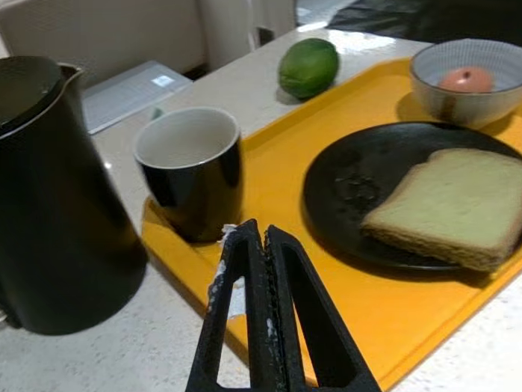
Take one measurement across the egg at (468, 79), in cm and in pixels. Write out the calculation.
Real span ≈ 5.2 cm
Opposite edges: (441, 79), (493, 79)
Apparent span = 493 - 441 = 52 px
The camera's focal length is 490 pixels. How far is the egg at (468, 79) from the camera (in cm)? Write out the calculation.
Depth = focal length · real span / apparent span = 490 · 5.2 / 52 = 49.0 cm
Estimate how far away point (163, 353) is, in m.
0.389
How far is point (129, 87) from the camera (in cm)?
207.5
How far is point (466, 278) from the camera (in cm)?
38.6
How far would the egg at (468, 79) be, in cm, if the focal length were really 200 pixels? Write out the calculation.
Depth = focal length · real span / apparent span = 200 · 5.2 / 52 = 20.0 cm
